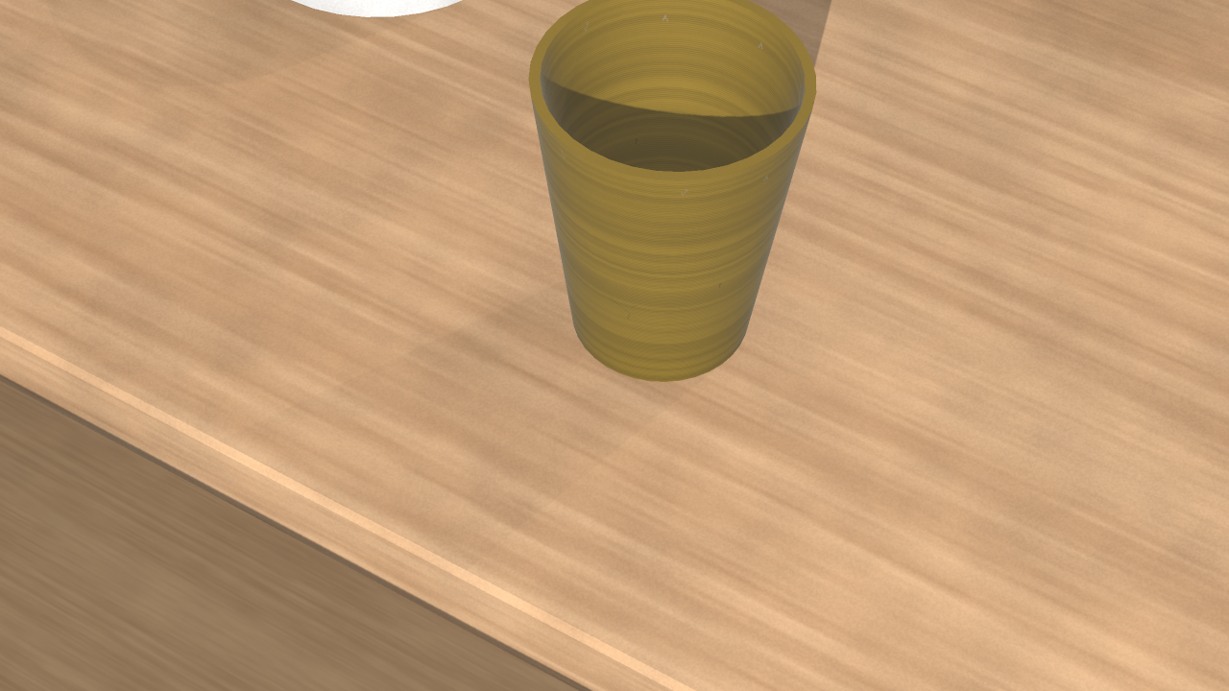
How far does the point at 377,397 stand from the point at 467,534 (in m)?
0.055

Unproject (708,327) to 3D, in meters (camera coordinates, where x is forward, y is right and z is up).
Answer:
(0.551, 0.026, 0.005)

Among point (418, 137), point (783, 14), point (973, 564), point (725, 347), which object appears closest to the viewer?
point (973, 564)

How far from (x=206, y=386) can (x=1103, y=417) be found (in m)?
0.259

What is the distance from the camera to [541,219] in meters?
0.611

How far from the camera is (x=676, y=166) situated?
0.578 m

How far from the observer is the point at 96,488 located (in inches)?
50.39

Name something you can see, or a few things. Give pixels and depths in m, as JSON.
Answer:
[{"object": "cup", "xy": [668, 110], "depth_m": 0.564}]

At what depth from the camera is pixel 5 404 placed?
52.08 inches

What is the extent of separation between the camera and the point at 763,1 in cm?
67.9

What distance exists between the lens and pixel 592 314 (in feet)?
1.823

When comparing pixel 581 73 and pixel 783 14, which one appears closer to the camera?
pixel 581 73

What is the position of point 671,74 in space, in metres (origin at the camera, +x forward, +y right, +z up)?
(0.556, 0.016, 0.077)

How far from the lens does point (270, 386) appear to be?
1.862 ft

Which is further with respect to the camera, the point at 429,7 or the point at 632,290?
the point at 429,7

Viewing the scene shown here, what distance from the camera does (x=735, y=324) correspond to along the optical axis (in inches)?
22.11

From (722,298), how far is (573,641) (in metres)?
0.102

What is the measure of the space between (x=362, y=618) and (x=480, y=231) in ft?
2.153
